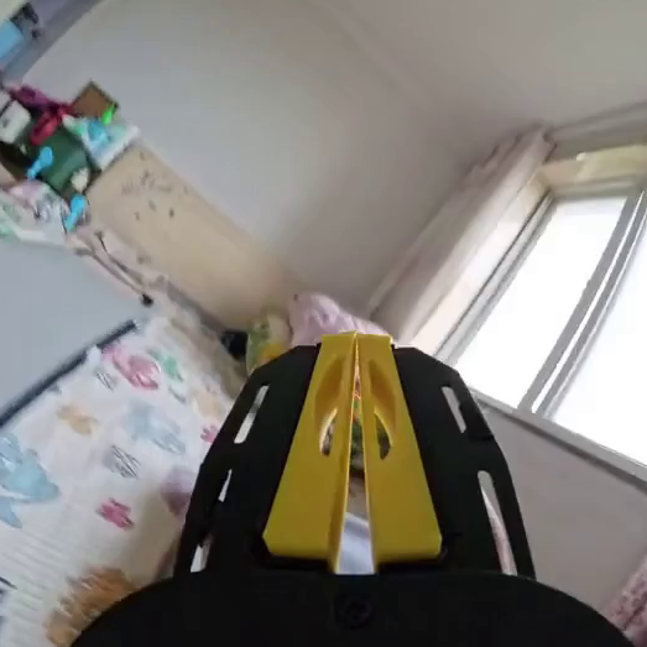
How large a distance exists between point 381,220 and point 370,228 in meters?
0.125

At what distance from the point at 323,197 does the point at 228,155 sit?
80.2 cm

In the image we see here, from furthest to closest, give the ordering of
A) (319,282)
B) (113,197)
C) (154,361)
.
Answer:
(319,282) > (113,197) > (154,361)

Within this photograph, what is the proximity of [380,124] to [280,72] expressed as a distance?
36.42 inches

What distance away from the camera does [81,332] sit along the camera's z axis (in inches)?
41.39

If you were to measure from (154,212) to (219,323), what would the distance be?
937 millimetres

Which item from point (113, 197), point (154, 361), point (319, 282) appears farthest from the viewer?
point (319, 282)

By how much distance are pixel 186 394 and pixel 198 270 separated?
135.5cm

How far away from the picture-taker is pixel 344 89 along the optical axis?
2.526 metres

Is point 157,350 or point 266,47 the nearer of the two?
point 157,350

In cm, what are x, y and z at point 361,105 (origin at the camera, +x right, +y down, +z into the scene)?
(27.8, -180.7, 259.7)

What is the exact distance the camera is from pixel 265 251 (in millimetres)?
2638

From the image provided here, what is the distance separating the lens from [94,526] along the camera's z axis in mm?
530

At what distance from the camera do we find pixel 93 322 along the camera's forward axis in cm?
117.5

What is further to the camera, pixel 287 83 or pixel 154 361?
pixel 287 83

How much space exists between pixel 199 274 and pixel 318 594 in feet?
8.607

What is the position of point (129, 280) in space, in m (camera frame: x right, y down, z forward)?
(-1.137, -0.261, 1.891)

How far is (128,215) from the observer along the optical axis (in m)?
2.230

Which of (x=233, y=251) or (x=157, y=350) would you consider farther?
(x=233, y=251)

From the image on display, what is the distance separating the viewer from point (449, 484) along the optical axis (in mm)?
65

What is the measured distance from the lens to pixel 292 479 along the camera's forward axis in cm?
7.1

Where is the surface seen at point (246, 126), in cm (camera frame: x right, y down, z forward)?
(-59.9, -147.2, 240.0)

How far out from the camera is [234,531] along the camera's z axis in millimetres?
61
